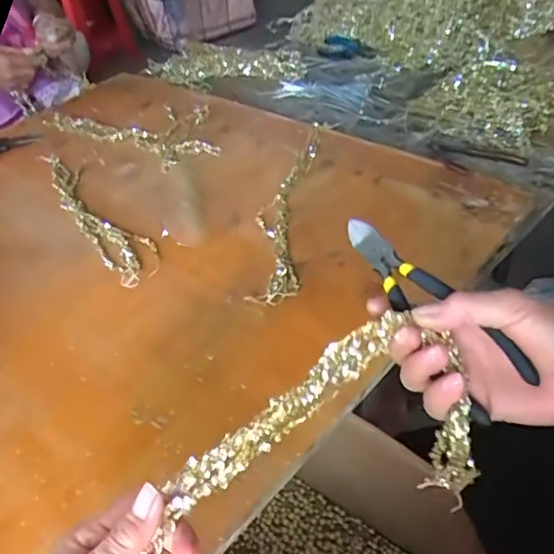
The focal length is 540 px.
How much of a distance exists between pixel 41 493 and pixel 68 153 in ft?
1.96

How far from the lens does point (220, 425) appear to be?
1.532ft

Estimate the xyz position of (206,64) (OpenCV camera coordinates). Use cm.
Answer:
(-14.3, -43.3, 110.1)

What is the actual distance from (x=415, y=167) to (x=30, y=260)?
1.697ft

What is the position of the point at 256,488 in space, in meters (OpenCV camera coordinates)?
(-0.016, 0.165, 0.420)

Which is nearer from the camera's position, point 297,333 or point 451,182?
point 297,333

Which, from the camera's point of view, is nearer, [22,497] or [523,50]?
[22,497]

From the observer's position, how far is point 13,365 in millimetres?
545

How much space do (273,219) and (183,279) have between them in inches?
5.44

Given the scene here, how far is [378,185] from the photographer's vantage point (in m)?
0.72

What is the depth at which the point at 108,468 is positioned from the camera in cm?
44.8

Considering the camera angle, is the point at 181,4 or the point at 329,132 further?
the point at 181,4

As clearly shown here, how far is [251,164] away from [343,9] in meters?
0.47

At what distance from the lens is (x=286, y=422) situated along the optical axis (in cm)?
30.9

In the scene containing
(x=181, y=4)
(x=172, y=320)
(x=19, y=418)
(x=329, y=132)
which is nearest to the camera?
(x=19, y=418)

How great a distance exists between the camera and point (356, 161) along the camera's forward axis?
75.9 centimetres

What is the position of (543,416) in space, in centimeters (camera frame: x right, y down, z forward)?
(15.2, 8.0, 30.6)

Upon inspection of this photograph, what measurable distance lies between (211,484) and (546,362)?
19.9 cm

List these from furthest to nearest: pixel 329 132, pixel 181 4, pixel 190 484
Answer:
pixel 181 4, pixel 329 132, pixel 190 484

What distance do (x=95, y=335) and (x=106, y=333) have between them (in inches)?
0.46

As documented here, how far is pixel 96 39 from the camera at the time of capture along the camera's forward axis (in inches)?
98.88

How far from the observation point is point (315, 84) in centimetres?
95.2

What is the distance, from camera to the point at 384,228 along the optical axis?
25.10 inches
